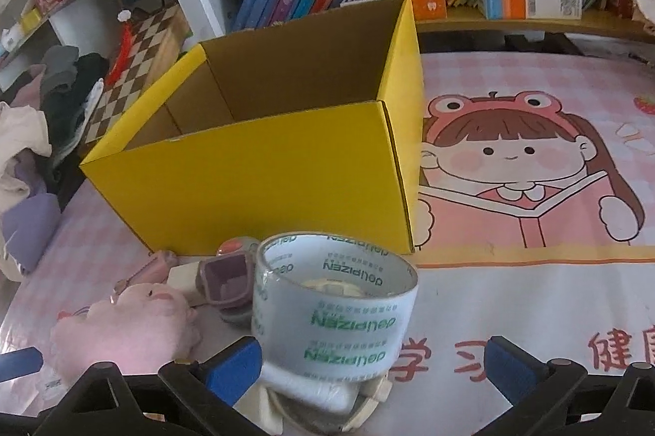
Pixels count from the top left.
<question>To pick up the tape roll, how wide is it across?
Options: 0.072 m | 0.151 m | 0.105 m | 0.050 m</question>
<answer>0.072 m</answer>
<question>The tape roll vs the pink plush toy at <144, 330>, which is nearer the lens?
Options: the tape roll | the pink plush toy</question>
<answer>the tape roll</answer>
<question>depth of the yellow box at <293, 127>
Options: 0.175 m | 0.084 m | 0.040 m | 0.367 m</question>
<answer>0.175 m</answer>
